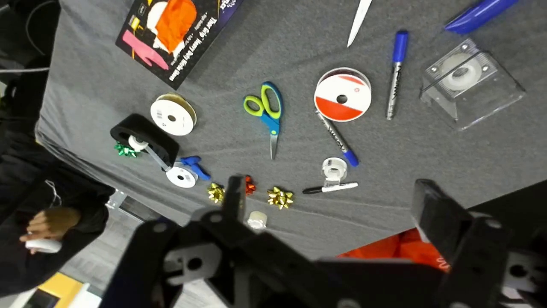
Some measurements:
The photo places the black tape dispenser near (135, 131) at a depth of 29 inches.
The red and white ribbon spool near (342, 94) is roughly 4 inches across.
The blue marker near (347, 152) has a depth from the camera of 27 inches.
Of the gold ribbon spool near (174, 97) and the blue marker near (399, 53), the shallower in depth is the blue marker.
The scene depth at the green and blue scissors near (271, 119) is 26 inches.
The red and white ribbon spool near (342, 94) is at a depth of 23 inches.
